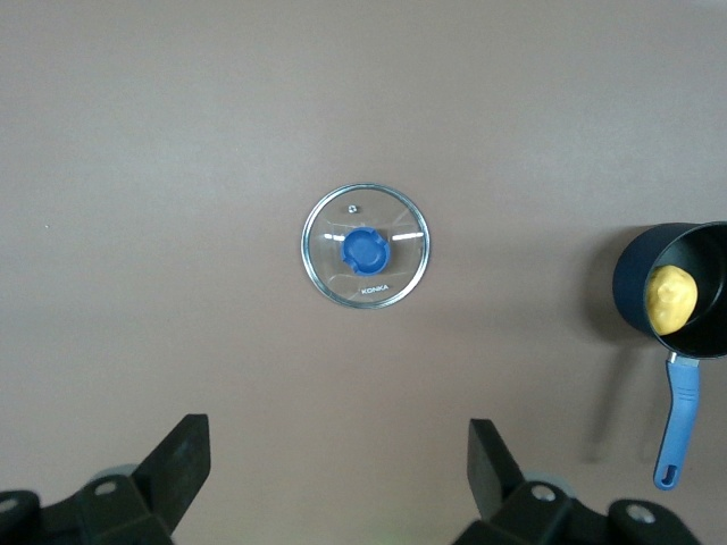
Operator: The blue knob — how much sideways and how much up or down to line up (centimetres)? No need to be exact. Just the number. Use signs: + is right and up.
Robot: +1, +6
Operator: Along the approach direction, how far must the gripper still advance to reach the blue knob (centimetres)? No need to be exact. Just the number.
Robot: 39
